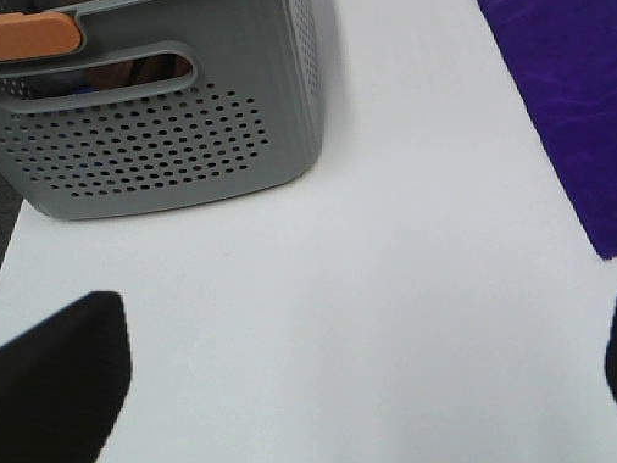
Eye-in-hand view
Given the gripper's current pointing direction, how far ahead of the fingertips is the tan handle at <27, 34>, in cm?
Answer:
I'd say 22.5 cm.
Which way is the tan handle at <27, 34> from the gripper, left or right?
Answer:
left
